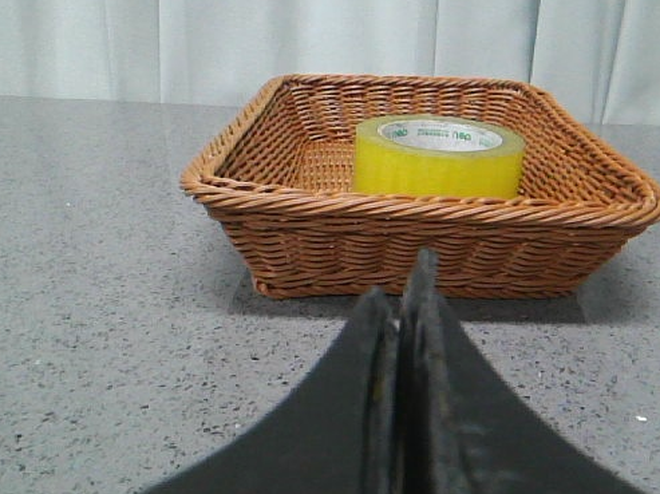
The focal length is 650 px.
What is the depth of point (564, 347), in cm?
31.6
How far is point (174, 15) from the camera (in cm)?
74.3
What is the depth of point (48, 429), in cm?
24.5
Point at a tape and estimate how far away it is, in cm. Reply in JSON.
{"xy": [408, 154], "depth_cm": 38.3}
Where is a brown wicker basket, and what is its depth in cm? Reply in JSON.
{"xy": [289, 240], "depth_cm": 31.3}
